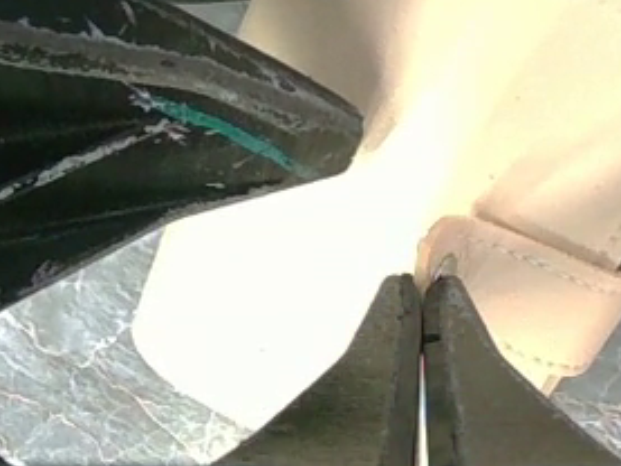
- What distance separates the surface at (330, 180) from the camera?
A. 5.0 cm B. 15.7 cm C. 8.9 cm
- B
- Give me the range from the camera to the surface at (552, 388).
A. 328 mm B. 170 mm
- B
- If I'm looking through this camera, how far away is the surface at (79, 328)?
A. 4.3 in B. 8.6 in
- B
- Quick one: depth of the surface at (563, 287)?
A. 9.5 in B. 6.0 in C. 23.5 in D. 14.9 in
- B
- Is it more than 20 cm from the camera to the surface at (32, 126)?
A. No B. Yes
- A
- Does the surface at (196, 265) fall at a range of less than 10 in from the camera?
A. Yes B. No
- A
